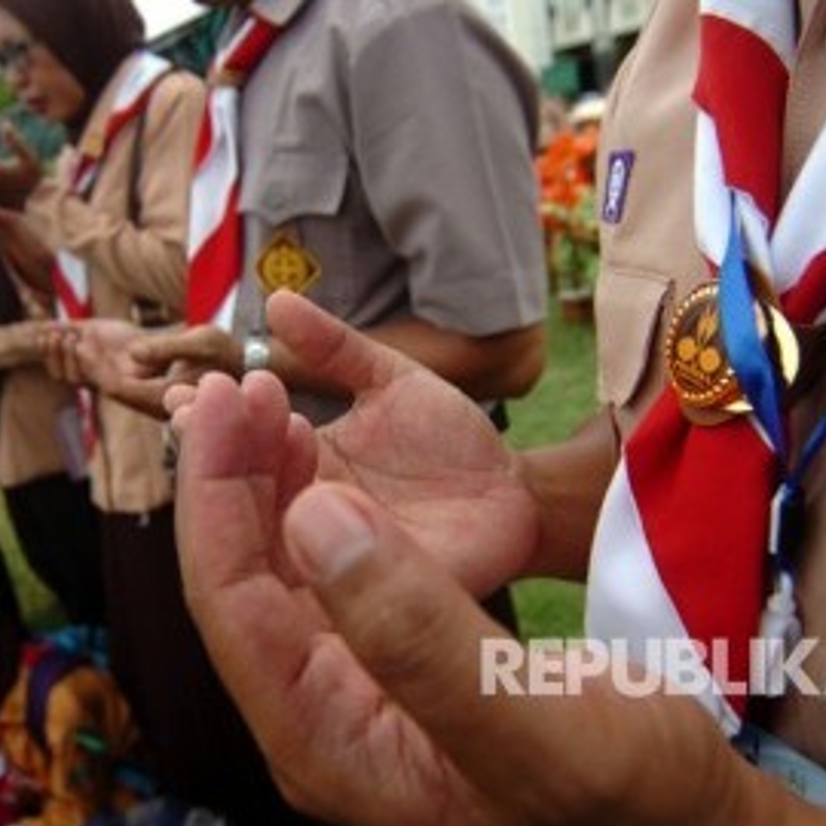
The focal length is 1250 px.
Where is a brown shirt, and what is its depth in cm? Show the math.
Location: (130, 261)
Edges: (120, 512), (123, 68)
Apparent size = √((123 − 120)² + (512 − 68)²) = 444 px
True size ≈ 72.5 cm
Depth = focal length × true size / apparent size = 1250 × 72.5 / 444 = 204.1 cm
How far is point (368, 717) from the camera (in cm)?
97.1
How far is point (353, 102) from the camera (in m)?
1.621
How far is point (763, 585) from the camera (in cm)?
101.9
